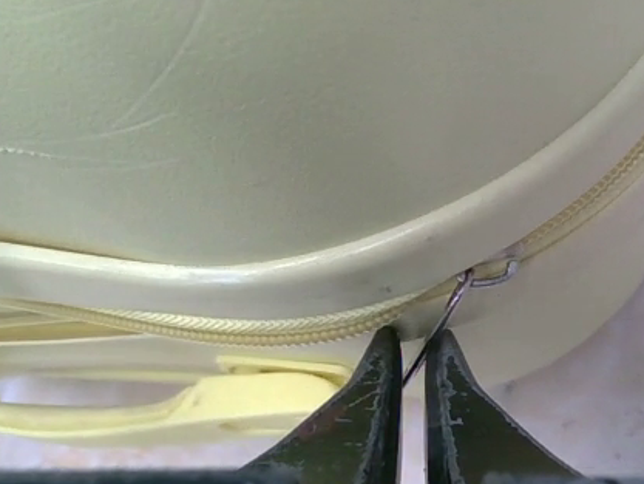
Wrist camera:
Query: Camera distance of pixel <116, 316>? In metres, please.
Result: Around 0.145 m.
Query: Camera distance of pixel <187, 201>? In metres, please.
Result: Around 0.116 m.
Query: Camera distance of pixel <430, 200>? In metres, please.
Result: Around 0.113 m.
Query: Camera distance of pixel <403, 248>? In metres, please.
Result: Around 0.117 m.
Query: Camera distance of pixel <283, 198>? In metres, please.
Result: Around 0.114 m.
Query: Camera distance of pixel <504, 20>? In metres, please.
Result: Around 0.093 m.
